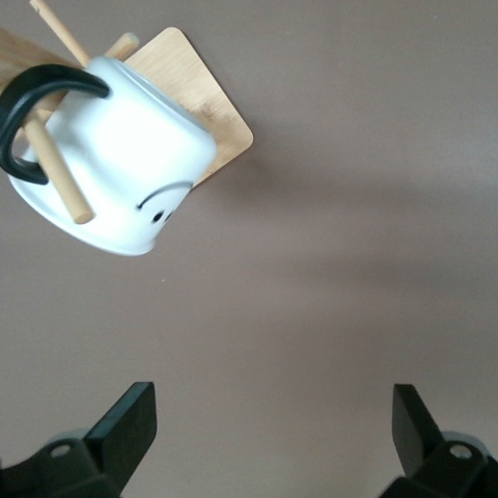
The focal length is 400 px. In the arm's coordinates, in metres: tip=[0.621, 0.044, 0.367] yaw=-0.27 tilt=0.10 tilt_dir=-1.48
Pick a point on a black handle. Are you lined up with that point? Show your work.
Black handle: at (34, 83)
Where the gripper would land: (282, 250)
Error right in the image ≈ -0.110 m
Error up in the image ≈ 0.139 m
Image right, in the arm's axes = (cos(yaw), sin(yaw)) = (cos(-0.27), sin(-0.27)) = (0.964, -0.267)
Image up, in the arm's axes = (-sin(yaw), cos(yaw)) = (0.267, 0.964)
Move = error right · image right + error up · image up = -0.110 · (0.964, -0.267) + 0.139 · (0.267, 0.964) = (-0.069, 0.163) m
Goal = tip + move = (0.621, 0.044) + (-0.069, 0.163) = (0.552, 0.207) m
Length of the move = √((-0.069)² + 0.163²) = 0.177 m
Lined up (within 0.02 m)? 0.177 ≥ 0.02, so no
